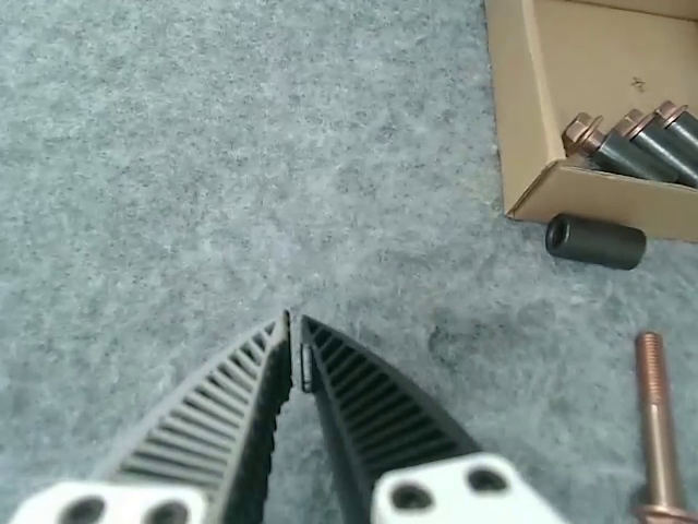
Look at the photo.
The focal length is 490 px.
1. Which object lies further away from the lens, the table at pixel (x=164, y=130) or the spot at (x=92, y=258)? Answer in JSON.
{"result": "table at pixel (x=164, y=130)"}
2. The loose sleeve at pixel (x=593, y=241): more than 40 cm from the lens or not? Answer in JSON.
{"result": false}
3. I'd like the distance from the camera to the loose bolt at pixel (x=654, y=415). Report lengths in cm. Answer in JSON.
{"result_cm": 16.8}
